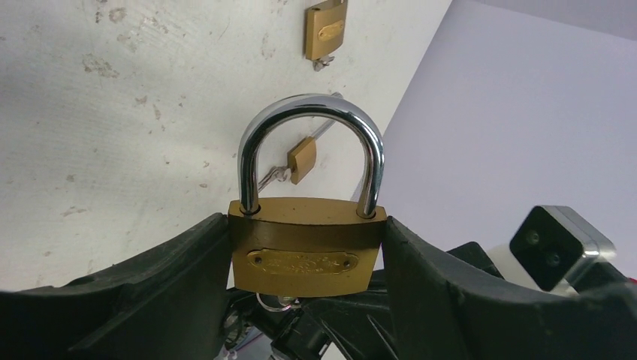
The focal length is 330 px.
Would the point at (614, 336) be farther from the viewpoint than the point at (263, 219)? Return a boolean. False
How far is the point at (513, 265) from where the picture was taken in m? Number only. 0.218
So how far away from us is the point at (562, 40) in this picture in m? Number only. 0.706
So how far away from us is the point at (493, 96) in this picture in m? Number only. 0.746
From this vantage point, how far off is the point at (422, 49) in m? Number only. 0.717
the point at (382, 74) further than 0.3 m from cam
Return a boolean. True
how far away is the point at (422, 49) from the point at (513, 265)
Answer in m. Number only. 0.621
